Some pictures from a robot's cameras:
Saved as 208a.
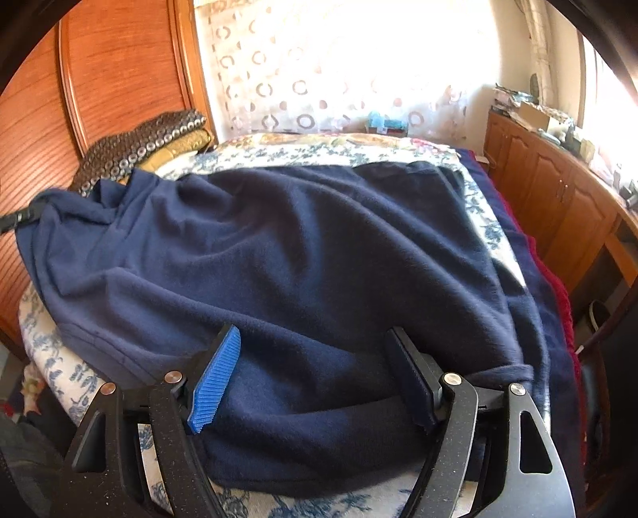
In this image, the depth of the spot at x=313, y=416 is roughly 91 mm.
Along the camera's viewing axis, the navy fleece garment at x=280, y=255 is 167 mm out.
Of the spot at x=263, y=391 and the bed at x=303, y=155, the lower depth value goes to the spot at x=263, y=391.
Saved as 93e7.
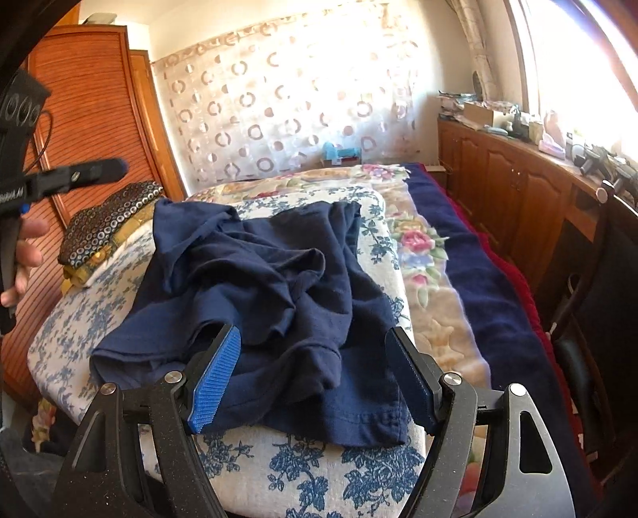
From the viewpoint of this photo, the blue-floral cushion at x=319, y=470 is 110 mm away.
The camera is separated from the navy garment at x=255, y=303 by 198 mm.
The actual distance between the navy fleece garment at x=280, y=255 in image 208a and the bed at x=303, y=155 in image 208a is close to 252 mm.
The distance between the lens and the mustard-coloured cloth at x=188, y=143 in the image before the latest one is 396 mm.
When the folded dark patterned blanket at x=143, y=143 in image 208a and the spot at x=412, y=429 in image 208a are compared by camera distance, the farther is the folded dark patterned blanket at x=143, y=143 in image 208a.
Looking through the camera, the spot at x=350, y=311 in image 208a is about 133 mm away.
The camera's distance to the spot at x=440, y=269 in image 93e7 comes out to 605 mm.
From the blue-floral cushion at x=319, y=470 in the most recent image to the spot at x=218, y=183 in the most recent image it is 2486 mm.
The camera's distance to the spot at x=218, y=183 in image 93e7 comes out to 2219 mm.
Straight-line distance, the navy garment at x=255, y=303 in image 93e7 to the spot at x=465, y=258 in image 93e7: 647 mm.
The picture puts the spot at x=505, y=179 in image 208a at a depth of 1302 mm.
